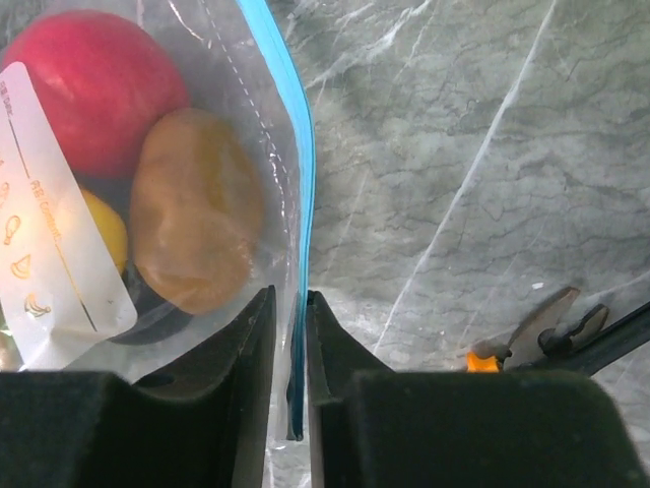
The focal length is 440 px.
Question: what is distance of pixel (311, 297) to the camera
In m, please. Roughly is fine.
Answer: 0.13

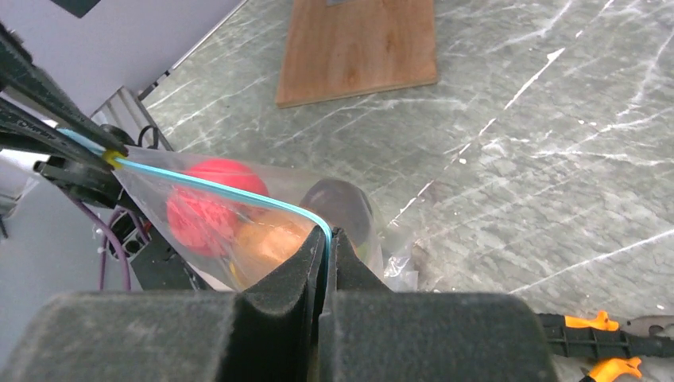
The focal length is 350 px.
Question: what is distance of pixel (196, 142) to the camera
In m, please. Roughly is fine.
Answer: 0.53

